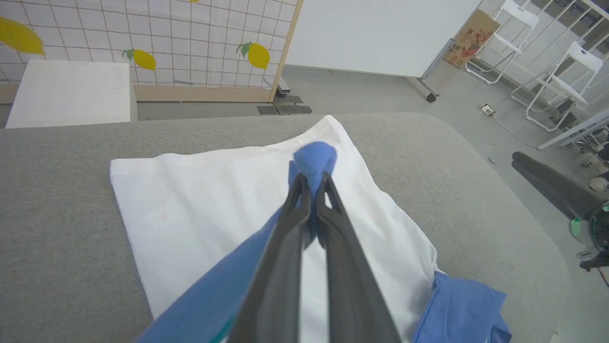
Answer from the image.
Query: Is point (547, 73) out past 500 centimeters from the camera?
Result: No.
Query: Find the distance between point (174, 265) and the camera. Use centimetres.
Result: 20.2 centimeters.
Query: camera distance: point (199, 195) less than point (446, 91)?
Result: Yes.
